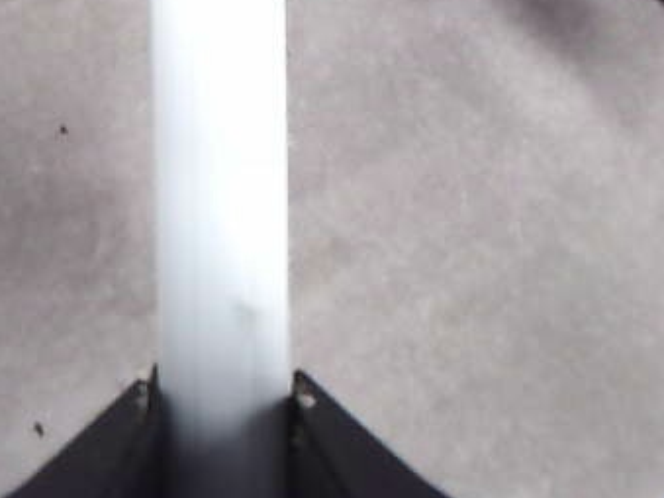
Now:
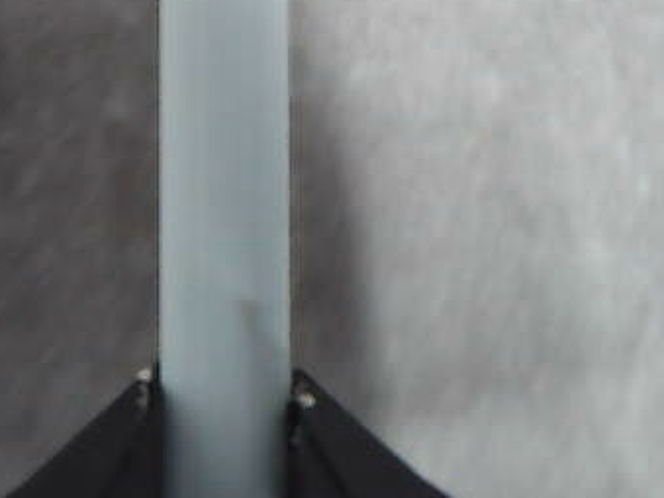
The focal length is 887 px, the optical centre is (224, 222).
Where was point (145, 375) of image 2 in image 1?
on the gripper
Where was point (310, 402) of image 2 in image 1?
on the gripper
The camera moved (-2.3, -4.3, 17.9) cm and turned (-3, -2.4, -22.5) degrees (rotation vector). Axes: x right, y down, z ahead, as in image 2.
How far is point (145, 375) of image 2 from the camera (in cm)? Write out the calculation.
In image 1: it moves with the camera, so can't triangulate
Depth by eye ≈ 13.0 cm
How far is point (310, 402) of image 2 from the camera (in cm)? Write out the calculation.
In image 1: it moves with the camera, so can't triangulate
Depth by eye ≈ 11.7 cm
